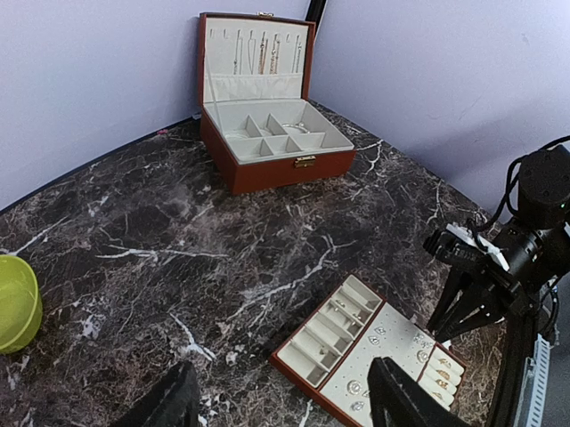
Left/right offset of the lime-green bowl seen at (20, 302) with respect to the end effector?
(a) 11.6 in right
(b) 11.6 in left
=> (b) 11.6 in left
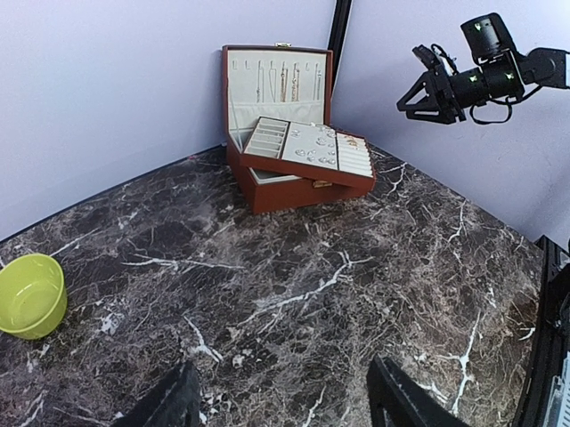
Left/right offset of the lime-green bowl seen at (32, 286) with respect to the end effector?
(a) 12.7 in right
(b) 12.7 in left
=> (b) 12.7 in left
